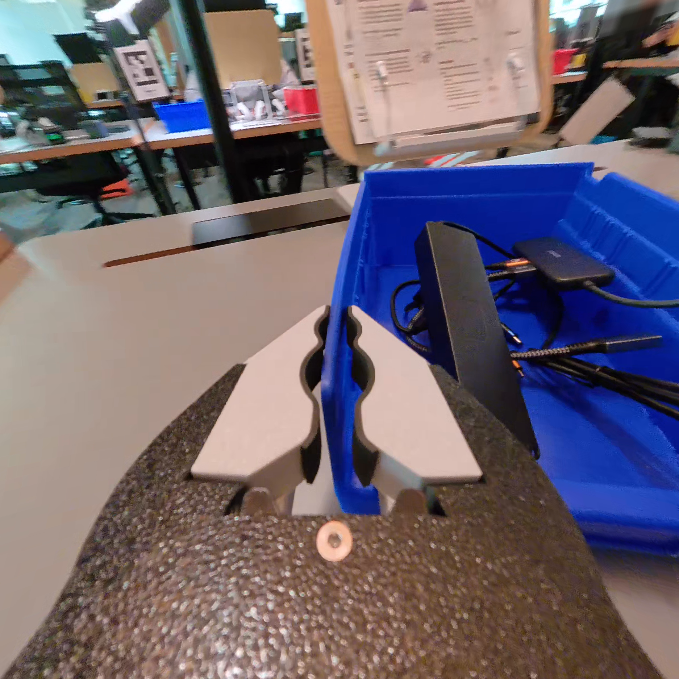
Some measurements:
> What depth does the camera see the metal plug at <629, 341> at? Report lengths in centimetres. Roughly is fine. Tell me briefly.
Estimated at 18 cm.
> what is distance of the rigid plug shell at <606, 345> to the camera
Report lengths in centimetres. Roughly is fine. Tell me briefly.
18 cm from the camera.
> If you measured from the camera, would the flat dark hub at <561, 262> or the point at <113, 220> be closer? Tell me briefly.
Going with the flat dark hub at <561, 262>.
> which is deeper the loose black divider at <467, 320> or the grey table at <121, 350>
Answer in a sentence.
The grey table is more distant.
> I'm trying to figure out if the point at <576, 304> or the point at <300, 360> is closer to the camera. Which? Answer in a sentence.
It looks like the point at <300, 360> is nearer.
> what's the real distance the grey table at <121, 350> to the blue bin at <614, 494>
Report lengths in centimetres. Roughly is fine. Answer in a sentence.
I'd say 36 cm.
